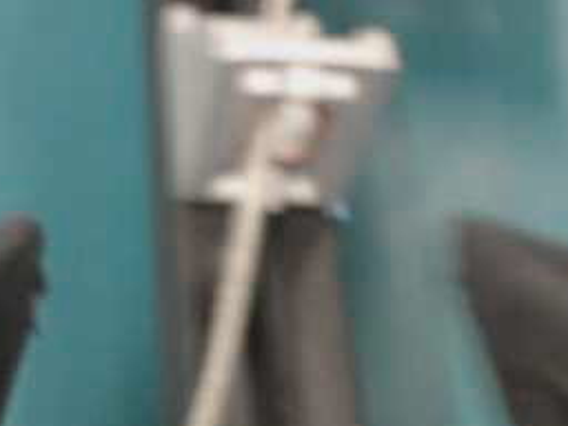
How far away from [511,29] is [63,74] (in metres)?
0.081

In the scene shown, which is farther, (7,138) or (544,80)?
(544,80)

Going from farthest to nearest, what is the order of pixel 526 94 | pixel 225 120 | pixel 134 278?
pixel 526 94 → pixel 134 278 → pixel 225 120

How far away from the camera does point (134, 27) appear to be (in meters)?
0.235

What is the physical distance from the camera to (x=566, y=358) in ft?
0.383

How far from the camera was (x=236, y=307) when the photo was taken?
0.163 meters

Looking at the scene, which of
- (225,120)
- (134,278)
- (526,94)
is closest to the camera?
(225,120)

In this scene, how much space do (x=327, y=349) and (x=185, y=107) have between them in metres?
0.033

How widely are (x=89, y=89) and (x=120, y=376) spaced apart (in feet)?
0.166

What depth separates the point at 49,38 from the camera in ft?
0.755

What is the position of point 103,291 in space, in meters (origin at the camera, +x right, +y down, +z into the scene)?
(-0.026, 0.011, 0.206)

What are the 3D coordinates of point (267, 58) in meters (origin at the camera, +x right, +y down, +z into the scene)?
(-0.002, -0.016, 0.152)

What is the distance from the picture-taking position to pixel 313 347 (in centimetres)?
16.5

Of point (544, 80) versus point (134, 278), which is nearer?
point (134, 278)

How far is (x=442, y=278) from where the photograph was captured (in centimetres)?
22.2

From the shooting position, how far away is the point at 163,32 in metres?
0.190

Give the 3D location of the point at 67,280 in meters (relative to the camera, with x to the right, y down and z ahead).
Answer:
(-0.031, 0.010, 0.205)

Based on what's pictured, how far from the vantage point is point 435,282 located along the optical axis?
22.2cm

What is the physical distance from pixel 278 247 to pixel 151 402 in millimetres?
38

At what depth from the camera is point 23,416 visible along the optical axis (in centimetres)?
19.2

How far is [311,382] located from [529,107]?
101 mm
